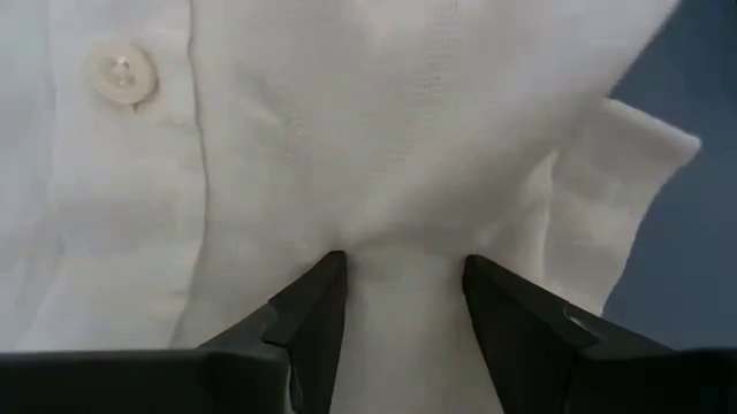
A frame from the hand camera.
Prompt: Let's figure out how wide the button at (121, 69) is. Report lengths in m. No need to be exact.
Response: Approx. 0.02 meters.

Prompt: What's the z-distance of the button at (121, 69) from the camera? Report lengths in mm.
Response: Approx. 99 millimeters.

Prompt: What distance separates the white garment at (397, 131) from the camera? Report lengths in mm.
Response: Approx. 101 millimeters.

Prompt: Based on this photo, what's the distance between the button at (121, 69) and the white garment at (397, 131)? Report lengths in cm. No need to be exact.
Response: Approx. 8 centimeters.

